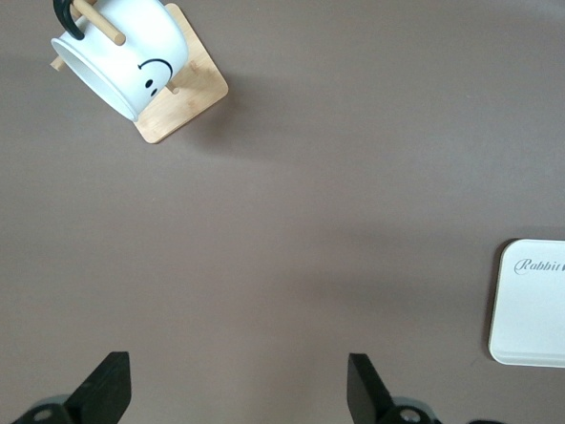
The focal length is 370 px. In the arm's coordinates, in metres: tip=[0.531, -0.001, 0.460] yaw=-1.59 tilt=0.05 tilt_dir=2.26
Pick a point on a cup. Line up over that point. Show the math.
Cup: at (127, 74)
Where the gripper would land: (268, 236)
Gap right in the picture ≈ -0.111 m
Gap up in the picture ≈ 0.182 m
Picture right, in the arm's axes = (cos(yaw), sin(yaw)) = (cos(-1.59), sin(-1.59)) = (-0.019, -1.000)
Picture up, in the arm's axes = (-sin(yaw), cos(yaw)) = (1.000, -0.019)
Move = gap right * picture right + gap up * picture up = -0.111 * (-0.019, -1.000) + 0.182 * (1.000, -0.019) = (0.184, 0.108) m
Goal = tip + move = (0.531, -0.001) + (0.184, 0.108) = (0.715, 0.107) m
Length of the move = sqrt(0.184^2 + 0.108^2) = 0.213 m
Lined up before the move (within 0.02 m)? 0.213 >= 0.02, so no
